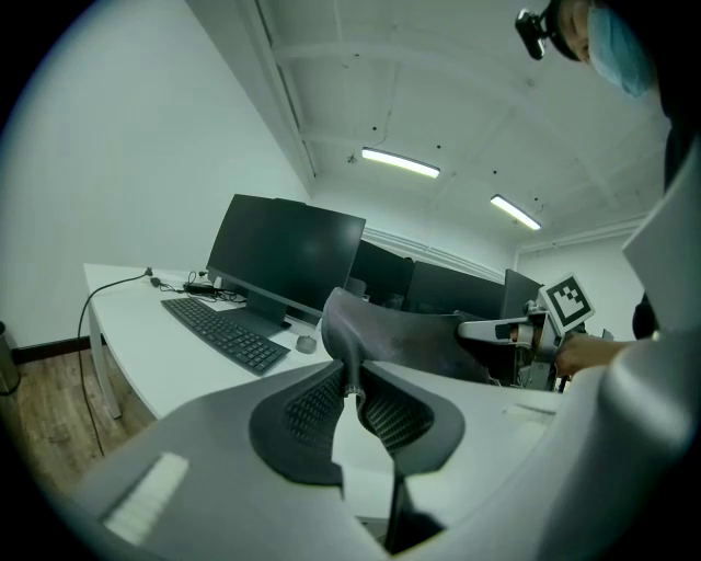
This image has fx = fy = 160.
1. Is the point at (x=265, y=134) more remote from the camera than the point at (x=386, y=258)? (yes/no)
yes
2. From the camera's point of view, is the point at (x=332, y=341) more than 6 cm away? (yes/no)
yes
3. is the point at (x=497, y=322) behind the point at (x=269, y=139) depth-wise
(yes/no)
no
